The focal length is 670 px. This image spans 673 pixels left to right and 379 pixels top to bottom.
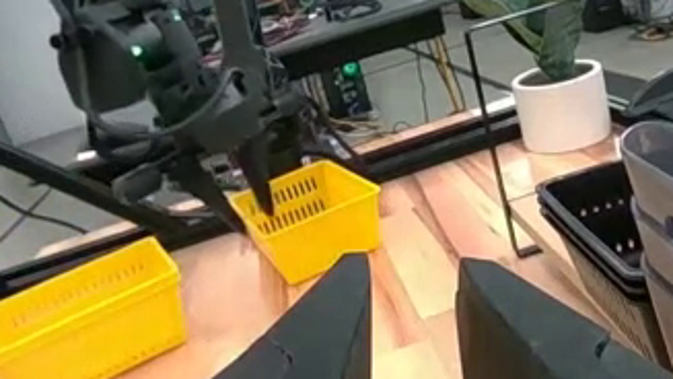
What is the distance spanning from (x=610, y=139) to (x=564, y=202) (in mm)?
377

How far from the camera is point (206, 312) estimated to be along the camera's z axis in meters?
0.605

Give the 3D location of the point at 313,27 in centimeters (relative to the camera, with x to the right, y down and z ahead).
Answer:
(-3.9, -28.3, 115.9)

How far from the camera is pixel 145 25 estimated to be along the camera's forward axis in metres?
0.506

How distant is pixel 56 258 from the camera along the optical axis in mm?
822

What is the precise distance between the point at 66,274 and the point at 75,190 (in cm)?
19.0

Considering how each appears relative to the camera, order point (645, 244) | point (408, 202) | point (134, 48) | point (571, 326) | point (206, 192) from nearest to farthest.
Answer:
point (571, 326)
point (645, 244)
point (134, 48)
point (206, 192)
point (408, 202)

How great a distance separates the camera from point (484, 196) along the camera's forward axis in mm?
651

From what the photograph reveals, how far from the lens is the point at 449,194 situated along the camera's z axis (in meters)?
0.678

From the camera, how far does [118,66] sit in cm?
48.8

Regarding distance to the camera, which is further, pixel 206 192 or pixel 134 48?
pixel 206 192

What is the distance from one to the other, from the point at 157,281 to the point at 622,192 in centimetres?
34.0

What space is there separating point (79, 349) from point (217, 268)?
0.694 feet

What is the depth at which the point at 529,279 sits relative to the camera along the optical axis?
1.607 ft

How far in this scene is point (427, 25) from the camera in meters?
1.115

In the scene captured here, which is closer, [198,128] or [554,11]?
[198,128]

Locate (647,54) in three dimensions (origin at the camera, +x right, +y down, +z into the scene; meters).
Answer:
(1.623, -0.704, 3.378)

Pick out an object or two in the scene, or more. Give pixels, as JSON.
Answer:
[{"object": "table", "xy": [243, 328]}]
